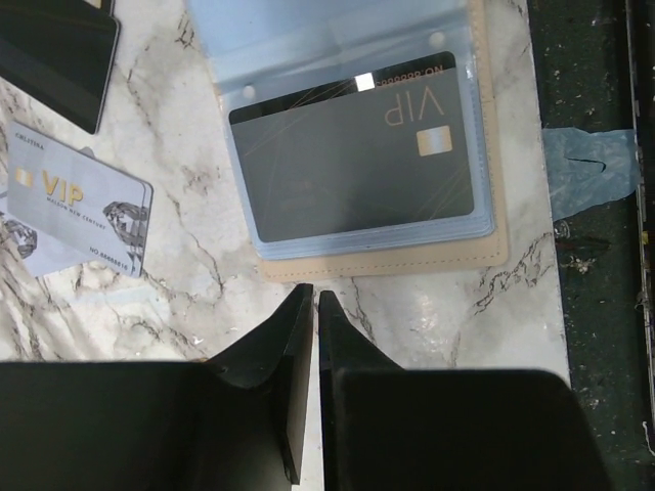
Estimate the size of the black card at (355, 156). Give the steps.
True size ≈ 8.4 cm
Endpoints: (245, 183), (463, 131)
Apparent size = √((463 - 245)² + (183 - 131)²) = 224 px
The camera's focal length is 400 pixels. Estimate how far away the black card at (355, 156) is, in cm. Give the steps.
Depth = focal length × true size / apparent size = 400 × 8.4 / 224 = 15.0 cm
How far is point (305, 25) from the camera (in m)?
0.146
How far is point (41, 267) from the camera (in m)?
0.233
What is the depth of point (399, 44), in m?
0.136
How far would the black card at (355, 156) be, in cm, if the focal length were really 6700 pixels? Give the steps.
Depth = focal length × true size / apparent size = 6700 × 8.4 / 224 = 251.2 cm
